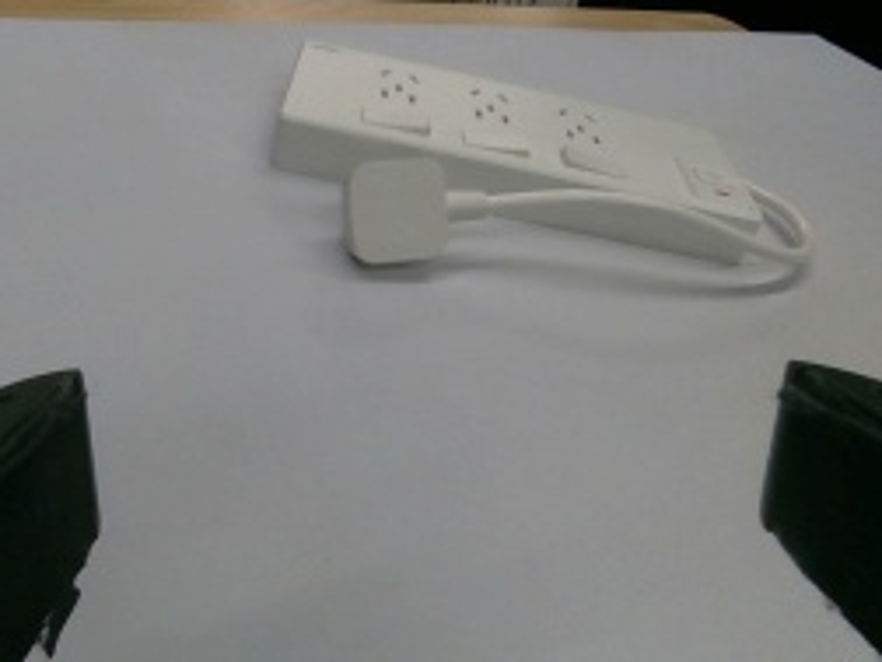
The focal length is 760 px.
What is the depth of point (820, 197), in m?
0.41
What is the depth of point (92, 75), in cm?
35.9
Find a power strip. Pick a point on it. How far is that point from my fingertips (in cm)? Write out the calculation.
Where the fingertips would meet: at (415, 404), depth: about 11.4 cm
Power strip: at (372, 106), depth: about 33.2 cm
Forward = object depth - fingertip depth = 33.2 - 11.4 = 21.8 cm
Right of the fingertips: about 0.0 cm
Down from the fingertips: about -11.6 cm
Distance = sqrt(forward^2 + right^2 + down^2) = sqrt(21.8^2 + 0.0^2 + (-11.6)^2) = 24.7 cm
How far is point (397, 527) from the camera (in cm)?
20.4
